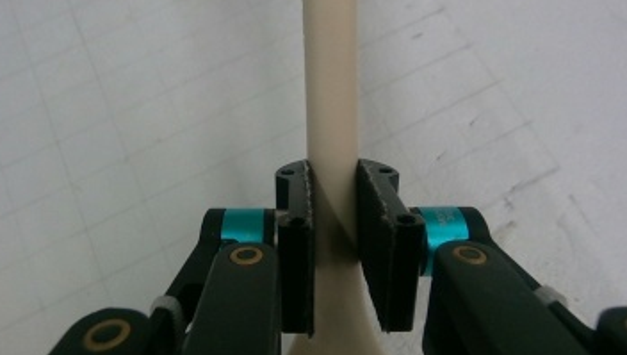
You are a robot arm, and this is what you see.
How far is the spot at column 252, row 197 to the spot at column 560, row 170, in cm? ~11.4 centimeters
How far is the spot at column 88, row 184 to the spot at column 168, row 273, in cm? ~4.8 centimeters
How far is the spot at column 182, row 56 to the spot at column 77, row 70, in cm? ~4.5 centimeters
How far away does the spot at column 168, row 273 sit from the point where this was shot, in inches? ~5.3 inches
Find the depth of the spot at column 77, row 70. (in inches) ~6.2 inches
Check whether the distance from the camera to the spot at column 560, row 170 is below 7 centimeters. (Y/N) N
